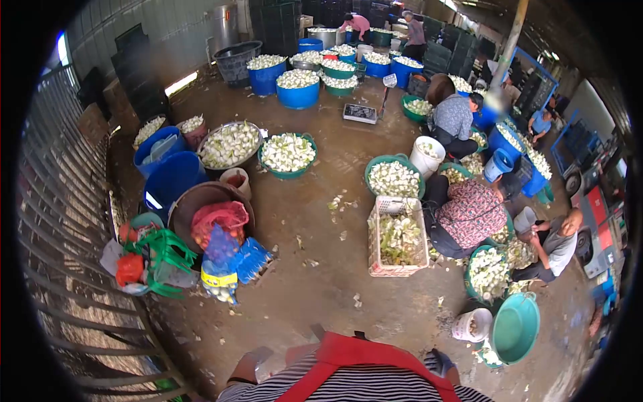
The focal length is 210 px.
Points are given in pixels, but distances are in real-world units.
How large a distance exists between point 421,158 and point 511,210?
4.252ft

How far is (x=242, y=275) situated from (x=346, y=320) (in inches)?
29.06

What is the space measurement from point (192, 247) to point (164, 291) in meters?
0.411

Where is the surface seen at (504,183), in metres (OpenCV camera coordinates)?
(1.013, -0.110, 0.851)

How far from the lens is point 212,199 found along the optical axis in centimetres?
127.1

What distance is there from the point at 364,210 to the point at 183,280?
1495 millimetres

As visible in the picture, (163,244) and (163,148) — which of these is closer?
(163,244)

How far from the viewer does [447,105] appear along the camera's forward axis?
5.127ft

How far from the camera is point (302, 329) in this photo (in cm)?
114.9

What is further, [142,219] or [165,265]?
[142,219]

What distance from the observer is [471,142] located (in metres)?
1.679

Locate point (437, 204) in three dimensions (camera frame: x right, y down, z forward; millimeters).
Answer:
(698, 11, 1174)

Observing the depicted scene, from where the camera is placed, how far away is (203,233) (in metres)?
1.144

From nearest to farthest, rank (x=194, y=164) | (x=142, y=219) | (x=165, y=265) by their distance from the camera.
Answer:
1. (x=165, y=265)
2. (x=142, y=219)
3. (x=194, y=164)

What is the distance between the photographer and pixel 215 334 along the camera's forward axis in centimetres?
107.4

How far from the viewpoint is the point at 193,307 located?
3.802 feet

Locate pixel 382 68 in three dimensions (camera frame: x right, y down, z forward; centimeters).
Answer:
(91.3, -226.2, 281.2)

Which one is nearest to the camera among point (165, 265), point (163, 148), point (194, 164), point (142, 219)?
point (165, 265)

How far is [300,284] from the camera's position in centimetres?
130.3

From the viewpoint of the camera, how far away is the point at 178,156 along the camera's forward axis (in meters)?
1.238

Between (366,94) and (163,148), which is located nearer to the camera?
(163,148)

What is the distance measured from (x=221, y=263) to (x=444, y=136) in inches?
84.85

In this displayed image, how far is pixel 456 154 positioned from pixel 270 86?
2.422m
